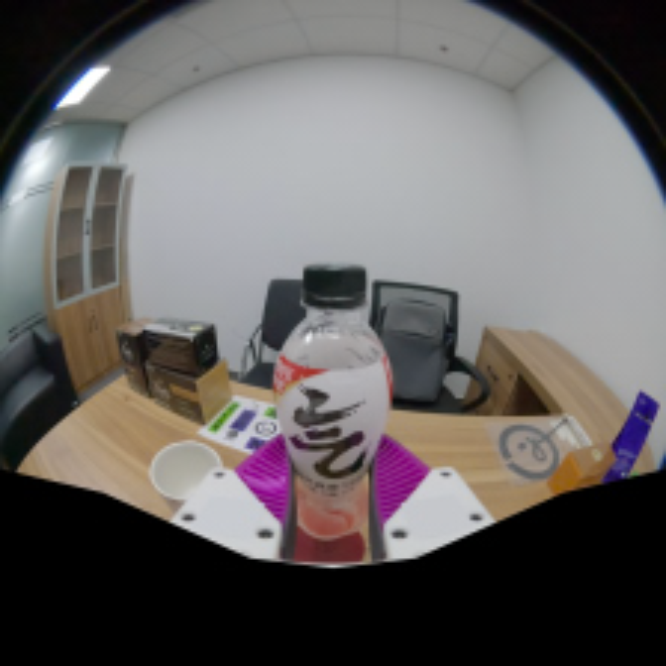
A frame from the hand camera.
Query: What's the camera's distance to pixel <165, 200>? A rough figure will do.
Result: Roughly 1.5 metres.
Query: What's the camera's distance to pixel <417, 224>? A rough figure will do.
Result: Roughly 1.3 metres.
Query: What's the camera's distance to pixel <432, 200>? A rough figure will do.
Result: Roughly 1.3 metres.
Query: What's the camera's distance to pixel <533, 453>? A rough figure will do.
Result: Roughly 0.3 metres.
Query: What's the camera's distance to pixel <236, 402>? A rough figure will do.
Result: Roughly 0.5 metres.
